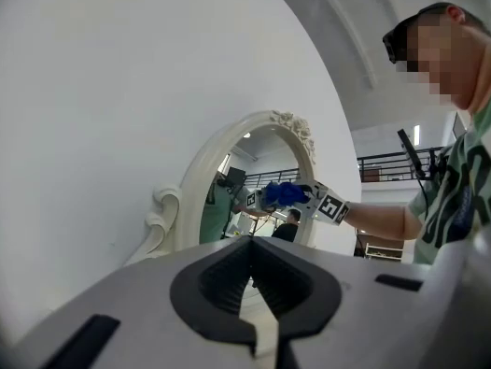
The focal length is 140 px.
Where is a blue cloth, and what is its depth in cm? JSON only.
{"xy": [283, 194], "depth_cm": 44.3}
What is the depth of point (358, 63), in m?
3.037
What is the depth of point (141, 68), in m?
0.248
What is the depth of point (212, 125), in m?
0.360
